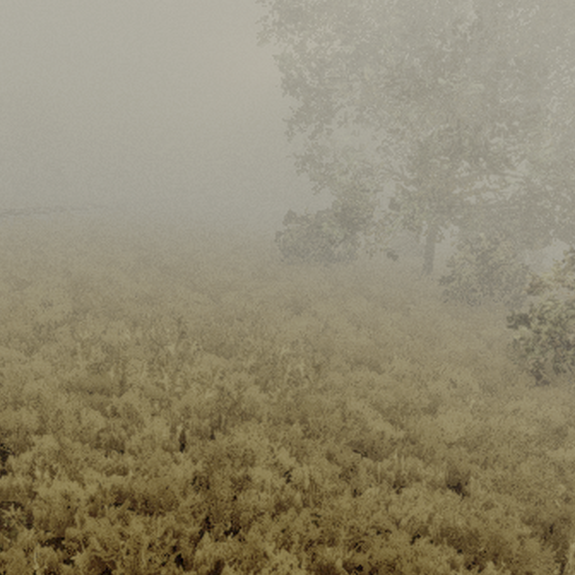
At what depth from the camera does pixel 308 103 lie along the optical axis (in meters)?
24.8

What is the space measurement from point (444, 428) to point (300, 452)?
7.69ft

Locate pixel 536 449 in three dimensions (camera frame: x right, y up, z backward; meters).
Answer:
(3.63, -2.46, -8.58)

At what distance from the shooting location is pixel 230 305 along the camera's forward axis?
1605 cm

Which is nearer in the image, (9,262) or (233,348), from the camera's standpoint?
(233,348)

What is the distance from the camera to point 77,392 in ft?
26.9

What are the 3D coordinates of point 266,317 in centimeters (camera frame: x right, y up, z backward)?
(-61, -84, -1453)

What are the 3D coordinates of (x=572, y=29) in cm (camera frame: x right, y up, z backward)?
(997, 896, -2399)

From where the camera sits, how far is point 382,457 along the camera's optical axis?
26.0 feet

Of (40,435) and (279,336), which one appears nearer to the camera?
(40,435)

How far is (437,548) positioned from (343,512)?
39.2 inches

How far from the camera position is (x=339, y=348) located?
43.7 feet

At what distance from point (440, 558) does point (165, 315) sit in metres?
8.70

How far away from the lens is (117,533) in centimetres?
475

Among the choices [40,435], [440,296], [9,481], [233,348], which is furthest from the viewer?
[440,296]

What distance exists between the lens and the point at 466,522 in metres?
6.33

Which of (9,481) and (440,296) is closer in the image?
(9,481)

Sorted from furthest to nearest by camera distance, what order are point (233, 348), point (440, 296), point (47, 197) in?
point (47, 197), point (440, 296), point (233, 348)

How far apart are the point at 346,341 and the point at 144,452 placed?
8.05 metres

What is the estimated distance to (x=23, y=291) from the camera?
1507cm

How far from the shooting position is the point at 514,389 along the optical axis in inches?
428
